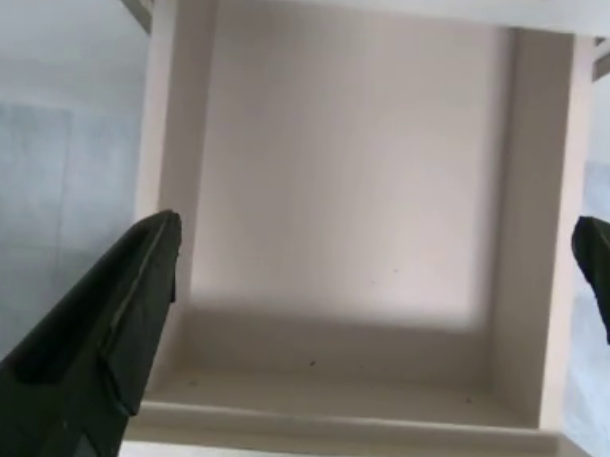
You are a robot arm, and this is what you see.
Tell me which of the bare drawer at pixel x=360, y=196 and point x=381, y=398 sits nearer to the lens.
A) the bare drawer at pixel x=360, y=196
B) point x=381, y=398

B)

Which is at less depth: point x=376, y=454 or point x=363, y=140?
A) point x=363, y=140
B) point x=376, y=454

B)

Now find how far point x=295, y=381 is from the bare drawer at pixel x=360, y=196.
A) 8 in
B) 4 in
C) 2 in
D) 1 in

A)

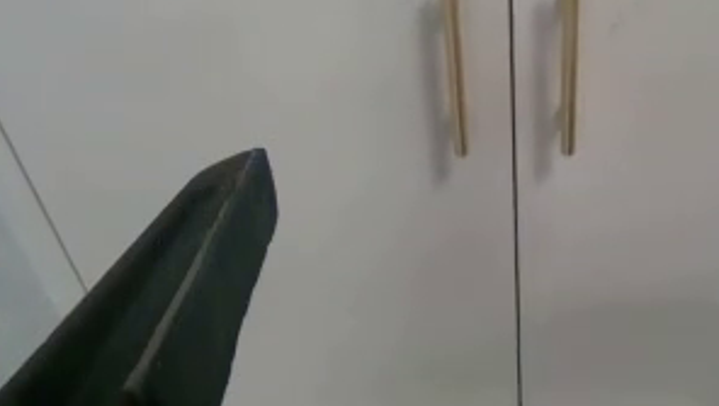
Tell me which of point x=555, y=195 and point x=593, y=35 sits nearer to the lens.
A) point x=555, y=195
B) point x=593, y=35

B)

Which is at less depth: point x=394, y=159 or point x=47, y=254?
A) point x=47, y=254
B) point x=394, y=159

B)

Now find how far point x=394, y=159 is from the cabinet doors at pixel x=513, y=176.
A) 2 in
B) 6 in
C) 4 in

C)

